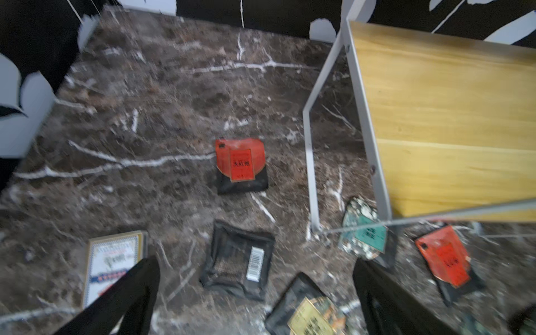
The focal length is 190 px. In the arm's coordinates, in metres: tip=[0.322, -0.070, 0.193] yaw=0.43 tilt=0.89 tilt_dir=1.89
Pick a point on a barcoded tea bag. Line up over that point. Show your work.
Barcoded tea bag: at (241, 261)
Spot straight below the gripper: (245, 258)
Offset right in the picture ≈ -0.006 m
Offset up in the picture ≈ -0.004 m
Picture right, in the arm's axes = (cos(yaw), sin(yaw)) = (cos(0.43), sin(0.43)) = (0.909, 0.417)
Picture up, in the arm's axes = (-sin(yaw), cos(yaw)) = (-0.417, 0.909)
Move = offset right · picture right + offset up · picture up = -0.006 · (0.909, 0.417) + (-0.004) · (-0.417, 0.909) = (-0.004, -0.006) m
Goal = tip + move = (0.322, -0.070) + (-0.004, -0.006) = (0.318, -0.076) m
Distance to move = √((-0.004)² + (-0.006)²) = 0.007 m
Already lined up (within 0.02 m)? 0.007 < 0.02, so yes
